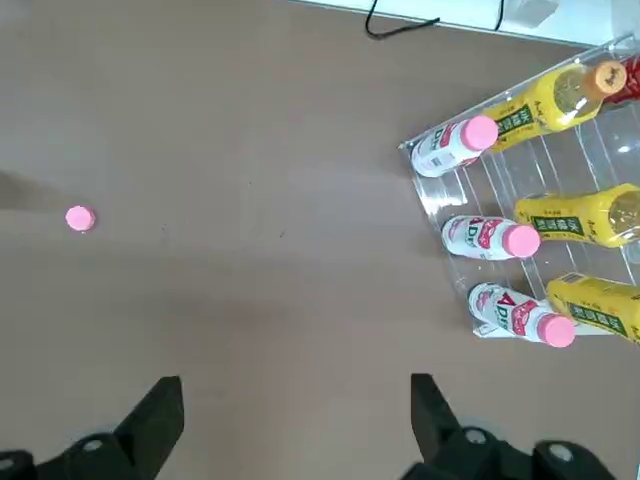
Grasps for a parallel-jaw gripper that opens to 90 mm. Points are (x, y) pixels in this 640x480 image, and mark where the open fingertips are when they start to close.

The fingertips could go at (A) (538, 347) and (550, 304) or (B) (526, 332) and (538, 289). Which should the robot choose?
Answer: A

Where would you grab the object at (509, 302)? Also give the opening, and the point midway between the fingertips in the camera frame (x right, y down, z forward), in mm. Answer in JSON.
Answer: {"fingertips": [[528, 346], [549, 300]], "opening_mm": 64, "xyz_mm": [277, 104, 489]}

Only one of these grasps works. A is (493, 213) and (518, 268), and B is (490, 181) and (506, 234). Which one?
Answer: A

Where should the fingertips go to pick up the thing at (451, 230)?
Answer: [[500, 264], [506, 212]]

